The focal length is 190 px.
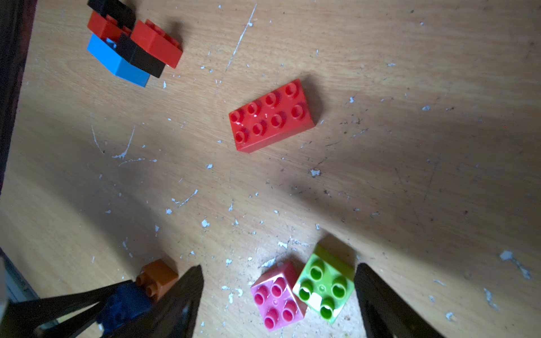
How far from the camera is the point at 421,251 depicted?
123mm

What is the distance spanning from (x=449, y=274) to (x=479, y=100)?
102 mm

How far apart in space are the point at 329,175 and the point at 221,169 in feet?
0.33

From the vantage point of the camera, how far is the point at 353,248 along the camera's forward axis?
138mm

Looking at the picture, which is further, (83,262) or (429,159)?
(83,262)

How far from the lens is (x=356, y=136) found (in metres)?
0.14

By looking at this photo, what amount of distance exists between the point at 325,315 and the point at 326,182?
0.08 m

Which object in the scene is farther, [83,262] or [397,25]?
[83,262]

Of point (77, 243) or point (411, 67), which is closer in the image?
point (411, 67)

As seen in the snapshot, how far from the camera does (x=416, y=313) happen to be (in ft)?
0.21

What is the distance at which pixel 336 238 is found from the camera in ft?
0.47

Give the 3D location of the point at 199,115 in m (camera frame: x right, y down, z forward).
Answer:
(-0.074, -0.050, 0.193)

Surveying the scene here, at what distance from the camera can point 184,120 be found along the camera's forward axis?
200mm

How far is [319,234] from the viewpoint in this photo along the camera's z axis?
14.6 centimetres

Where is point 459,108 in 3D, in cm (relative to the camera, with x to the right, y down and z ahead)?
(11.8, -3.5, 11.9)

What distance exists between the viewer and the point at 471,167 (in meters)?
0.12

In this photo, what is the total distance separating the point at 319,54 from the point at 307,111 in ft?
0.17

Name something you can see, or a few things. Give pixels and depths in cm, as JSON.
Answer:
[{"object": "pink brick", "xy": [277, 295], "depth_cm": 13.3}, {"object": "green brick", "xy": [323, 285], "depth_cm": 12.5}]
